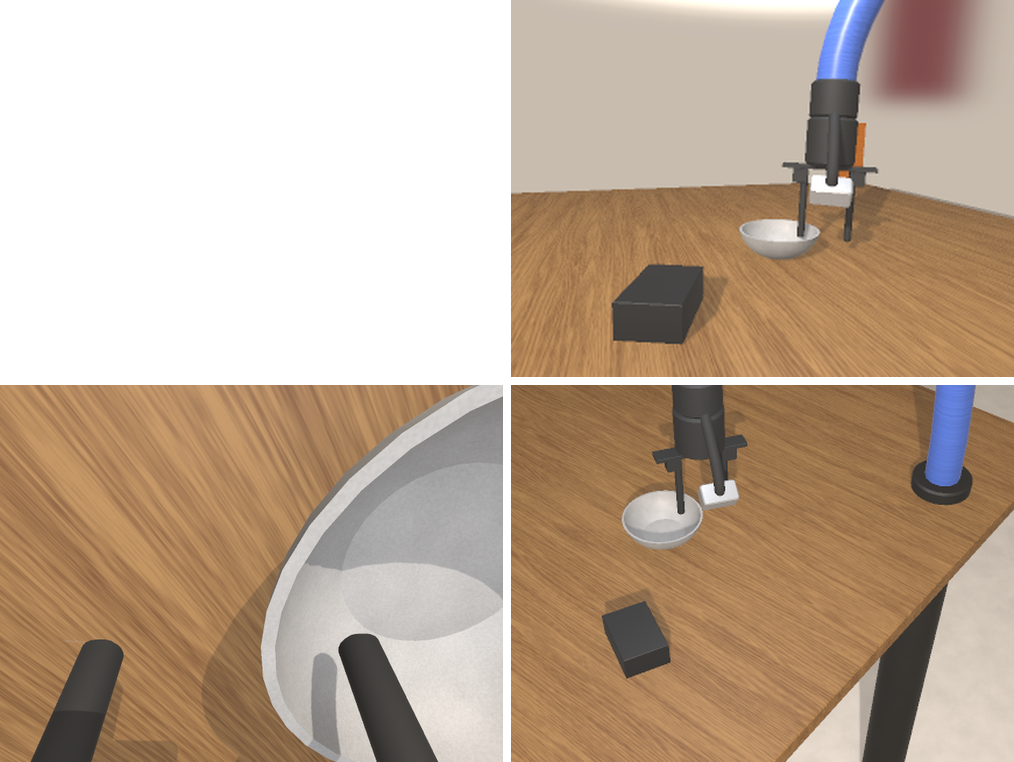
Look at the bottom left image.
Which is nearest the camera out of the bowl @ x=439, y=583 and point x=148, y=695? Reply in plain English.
The bowl @ x=439, y=583 is closest.

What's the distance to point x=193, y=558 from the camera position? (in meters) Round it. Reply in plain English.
Looks like 0.10 meters.

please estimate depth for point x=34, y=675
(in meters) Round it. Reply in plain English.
It's about 0.12 meters away.

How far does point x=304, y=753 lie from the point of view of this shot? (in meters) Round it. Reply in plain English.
It's about 0.16 meters away.

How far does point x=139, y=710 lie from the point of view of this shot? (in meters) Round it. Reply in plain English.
Somewhere near 0.14 meters.

